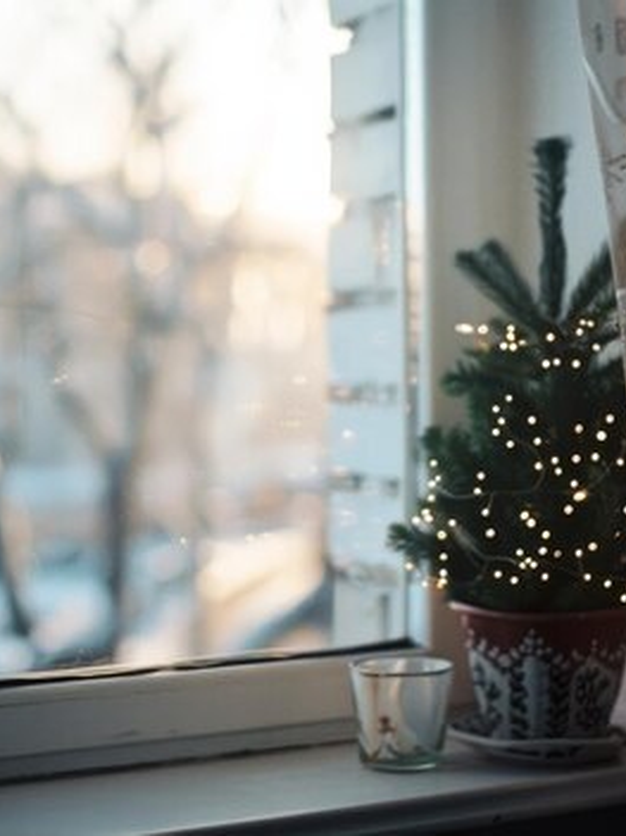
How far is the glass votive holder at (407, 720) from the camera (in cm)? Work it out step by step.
Edges: (401, 655), (401, 772)
Physical span ≈ 11.1 cm
Span in pixels = 772 − 655 = 117 px
Focal length ≈ 1650 px
Distance = focal length × physical span ÷ span in pixels = 1650 × 11.1 ÷ 117 = 156.5 cm
